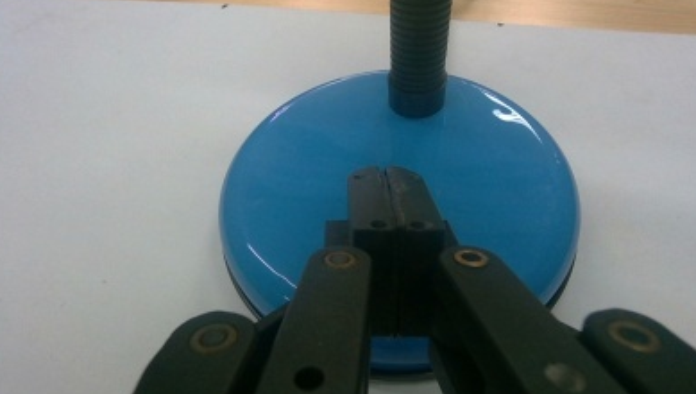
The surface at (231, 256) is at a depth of 140 millimetres.
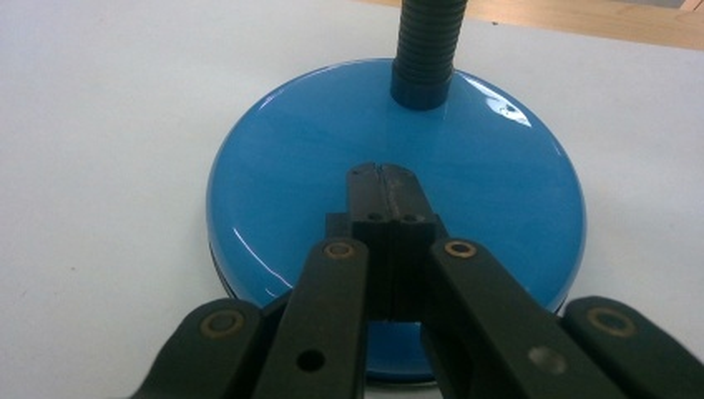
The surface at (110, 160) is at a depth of 166 millimetres.
